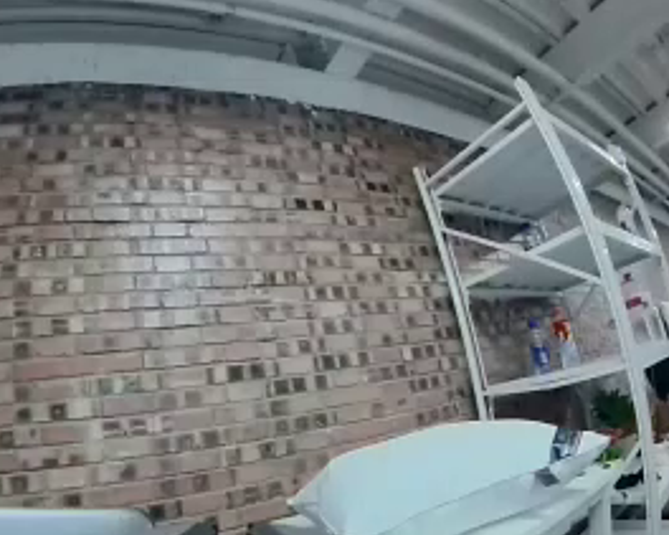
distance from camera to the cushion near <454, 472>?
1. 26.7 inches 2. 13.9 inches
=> 1. 26.7 inches
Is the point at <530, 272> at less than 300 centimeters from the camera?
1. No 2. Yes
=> 2. Yes
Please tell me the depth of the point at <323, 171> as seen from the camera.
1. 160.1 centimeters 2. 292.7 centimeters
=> 1. 160.1 centimeters
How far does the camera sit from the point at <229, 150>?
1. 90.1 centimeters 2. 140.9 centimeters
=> 2. 140.9 centimeters
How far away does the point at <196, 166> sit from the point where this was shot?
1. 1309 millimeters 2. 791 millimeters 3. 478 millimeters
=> 1. 1309 millimeters
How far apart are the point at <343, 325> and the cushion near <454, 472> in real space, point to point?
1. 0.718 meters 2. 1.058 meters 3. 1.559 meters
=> 1. 0.718 meters
